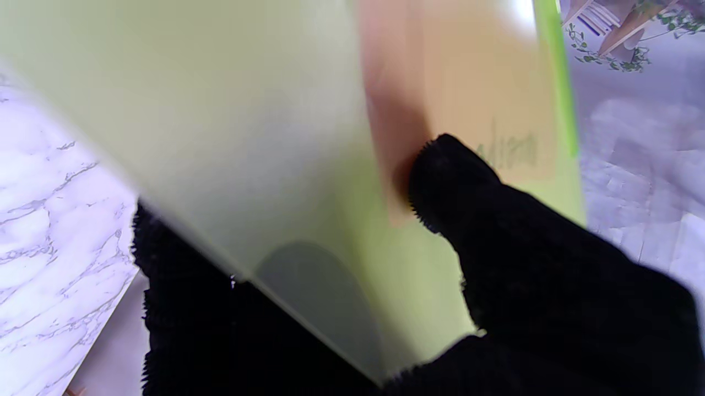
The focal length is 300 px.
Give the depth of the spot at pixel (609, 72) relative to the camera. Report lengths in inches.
30.5 inches.
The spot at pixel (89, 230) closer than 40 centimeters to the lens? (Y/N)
Y.
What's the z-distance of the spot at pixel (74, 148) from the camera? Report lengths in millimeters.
230 millimeters.
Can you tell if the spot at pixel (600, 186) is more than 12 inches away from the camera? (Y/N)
Y.
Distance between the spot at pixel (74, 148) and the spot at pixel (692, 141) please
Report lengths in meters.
1.160 meters.
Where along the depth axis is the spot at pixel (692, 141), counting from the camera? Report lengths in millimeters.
710 millimeters.
